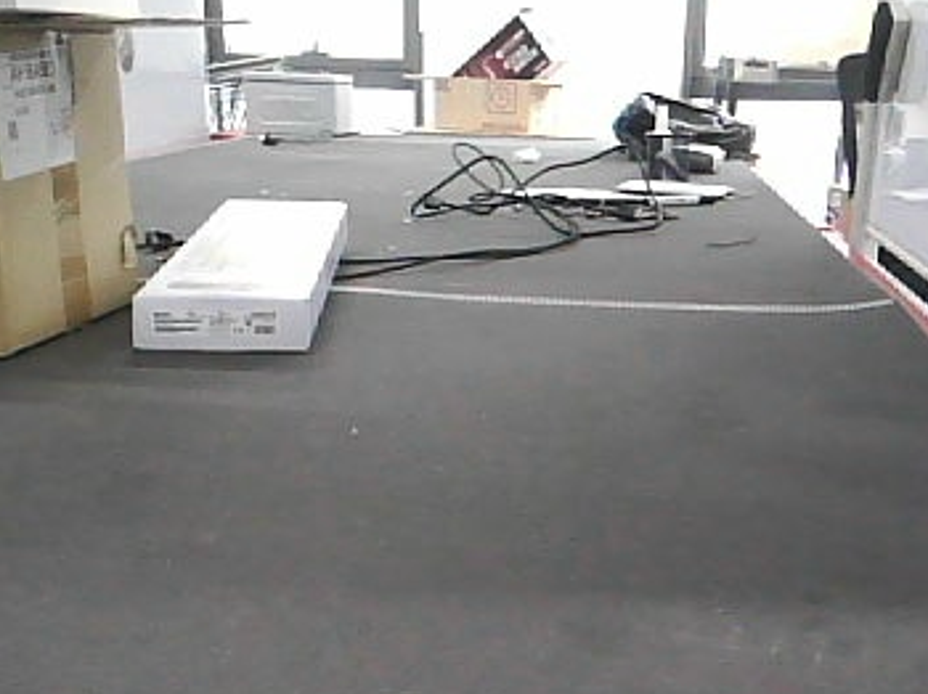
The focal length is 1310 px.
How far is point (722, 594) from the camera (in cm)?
62.5
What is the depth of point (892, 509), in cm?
74.5
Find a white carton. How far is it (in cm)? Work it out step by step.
Location: (245, 287)
Edge pixels: (157, 275), (332, 275)
Apparent span = 332 - 157 = 175 px
Real span ≈ 14.6 cm
Distance from the camera = focal length · real span / apparent span = 1310 · 14.6 / 175 = 109.3 cm
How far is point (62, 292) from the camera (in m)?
1.073
